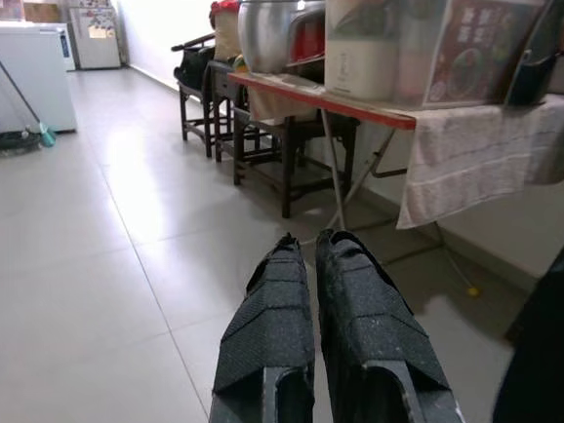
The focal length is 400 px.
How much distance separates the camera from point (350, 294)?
7.1 centimetres

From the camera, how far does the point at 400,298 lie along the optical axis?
0.247 ft

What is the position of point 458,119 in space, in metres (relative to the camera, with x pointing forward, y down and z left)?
(0.771, -0.175, -0.335)

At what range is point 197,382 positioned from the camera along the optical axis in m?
1.07

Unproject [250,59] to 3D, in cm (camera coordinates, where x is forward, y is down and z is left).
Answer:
(135.3, -50.9, 10.5)

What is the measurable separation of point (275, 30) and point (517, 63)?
2.356 feet

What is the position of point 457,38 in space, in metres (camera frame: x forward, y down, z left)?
(0.738, -0.315, -0.319)

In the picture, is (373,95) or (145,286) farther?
(145,286)

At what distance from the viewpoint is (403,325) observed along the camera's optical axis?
0.07 m

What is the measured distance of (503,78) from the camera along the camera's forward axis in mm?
844

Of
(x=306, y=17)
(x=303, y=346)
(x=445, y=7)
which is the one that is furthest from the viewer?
(x=306, y=17)

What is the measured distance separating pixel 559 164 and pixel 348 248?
1176 millimetres

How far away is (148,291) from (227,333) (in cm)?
142.6

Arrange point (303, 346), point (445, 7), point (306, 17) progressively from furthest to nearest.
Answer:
point (306, 17), point (445, 7), point (303, 346)

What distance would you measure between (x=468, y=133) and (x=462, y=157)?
5.1 cm

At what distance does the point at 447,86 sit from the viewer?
78.5cm

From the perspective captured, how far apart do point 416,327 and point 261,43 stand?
1.35 metres

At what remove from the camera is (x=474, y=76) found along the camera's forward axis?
31.73 inches

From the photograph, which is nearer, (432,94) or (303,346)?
(303,346)

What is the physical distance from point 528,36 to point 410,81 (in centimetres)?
26.7

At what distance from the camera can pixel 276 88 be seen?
1.09 meters

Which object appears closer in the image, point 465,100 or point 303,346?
point 303,346

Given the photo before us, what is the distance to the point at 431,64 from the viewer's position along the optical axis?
752mm
